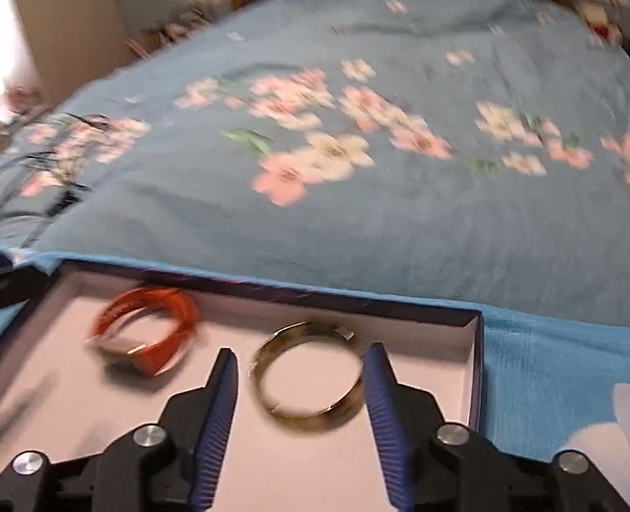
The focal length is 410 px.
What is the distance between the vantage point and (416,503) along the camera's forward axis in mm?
64

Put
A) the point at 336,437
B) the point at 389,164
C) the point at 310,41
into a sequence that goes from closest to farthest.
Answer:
the point at 336,437 < the point at 389,164 < the point at 310,41

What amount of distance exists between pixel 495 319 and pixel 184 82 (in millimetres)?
937

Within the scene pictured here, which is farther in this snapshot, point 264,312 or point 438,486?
point 264,312

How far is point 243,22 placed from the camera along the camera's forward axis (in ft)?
4.623

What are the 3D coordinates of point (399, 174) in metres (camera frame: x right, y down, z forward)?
(0.099, -0.094, 0.466)

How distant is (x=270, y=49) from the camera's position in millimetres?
873

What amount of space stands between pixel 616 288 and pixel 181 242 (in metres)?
0.462

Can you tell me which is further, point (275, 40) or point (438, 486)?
point (275, 40)

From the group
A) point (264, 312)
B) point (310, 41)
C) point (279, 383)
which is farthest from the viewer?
point (310, 41)

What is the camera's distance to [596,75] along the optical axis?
73.1 cm

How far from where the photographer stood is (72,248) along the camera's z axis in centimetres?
47.0

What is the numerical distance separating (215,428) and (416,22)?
1.371 m

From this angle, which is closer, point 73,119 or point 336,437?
point 336,437

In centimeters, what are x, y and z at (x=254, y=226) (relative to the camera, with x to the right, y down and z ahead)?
(-6.4, -3.2, 43.5)

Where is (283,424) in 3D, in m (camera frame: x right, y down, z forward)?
(-0.016, 0.085, 0.196)

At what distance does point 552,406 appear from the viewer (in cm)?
17.5

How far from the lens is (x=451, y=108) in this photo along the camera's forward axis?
2.160 ft

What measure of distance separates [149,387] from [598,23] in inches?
90.46

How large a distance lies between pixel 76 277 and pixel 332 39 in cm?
88.8

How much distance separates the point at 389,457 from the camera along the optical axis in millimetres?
83

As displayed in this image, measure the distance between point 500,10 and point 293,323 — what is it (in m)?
1.539

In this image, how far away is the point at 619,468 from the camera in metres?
0.141
